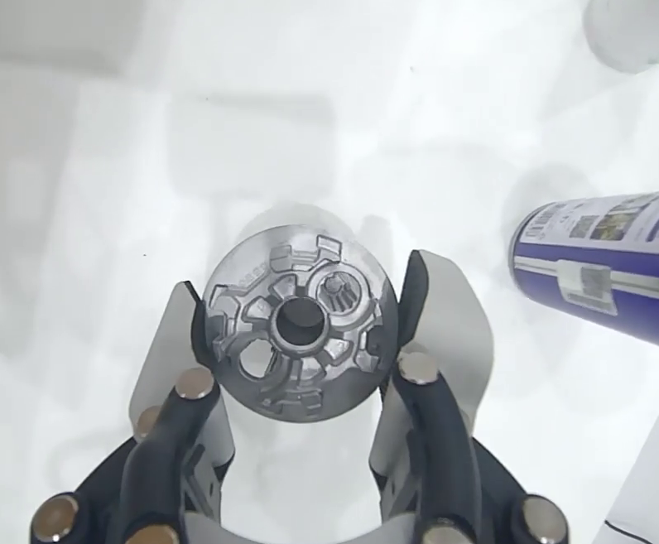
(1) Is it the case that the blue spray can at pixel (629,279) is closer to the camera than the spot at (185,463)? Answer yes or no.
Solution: no
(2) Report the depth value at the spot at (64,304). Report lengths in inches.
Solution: 6.7
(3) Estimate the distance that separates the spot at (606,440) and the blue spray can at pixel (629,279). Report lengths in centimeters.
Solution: 11.9
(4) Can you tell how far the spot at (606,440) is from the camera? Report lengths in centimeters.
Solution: 18.2
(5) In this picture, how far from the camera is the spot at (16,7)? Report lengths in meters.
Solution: 0.151
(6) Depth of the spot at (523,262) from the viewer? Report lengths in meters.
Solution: 0.158
